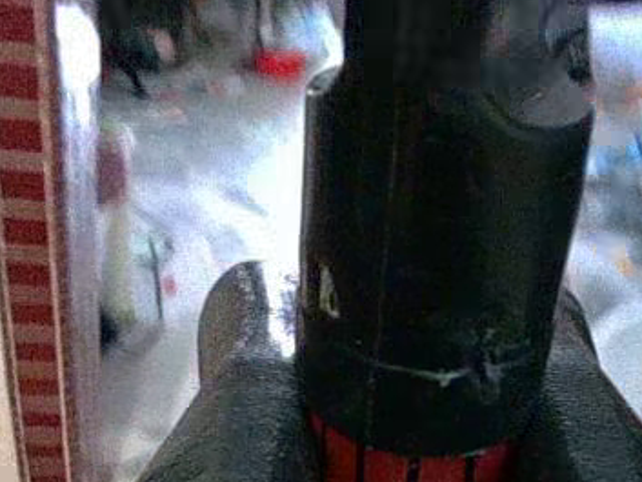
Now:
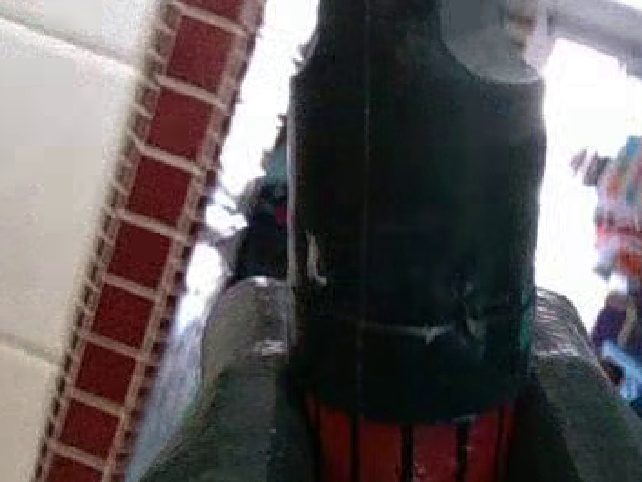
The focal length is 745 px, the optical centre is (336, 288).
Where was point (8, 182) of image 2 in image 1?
out of view
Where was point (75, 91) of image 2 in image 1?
out of view
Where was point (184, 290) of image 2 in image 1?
out of view
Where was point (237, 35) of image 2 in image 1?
out of view
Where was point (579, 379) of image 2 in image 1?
on the gripper
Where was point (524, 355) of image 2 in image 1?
on the gripper
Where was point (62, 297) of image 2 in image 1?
out of view
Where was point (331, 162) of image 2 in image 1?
on the gripper
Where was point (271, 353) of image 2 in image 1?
on the gripper
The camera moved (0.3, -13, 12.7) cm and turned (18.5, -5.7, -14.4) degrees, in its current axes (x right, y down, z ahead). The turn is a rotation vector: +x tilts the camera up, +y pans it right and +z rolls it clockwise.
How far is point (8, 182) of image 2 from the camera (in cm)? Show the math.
Match in image 1: out of view, so can't triangulate
Estimated depth ≈ 53.5 cm
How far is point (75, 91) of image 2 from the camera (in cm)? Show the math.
Match in image 1: out of view, so can't triangulate
Estimated depth ≈ 51.0 cm
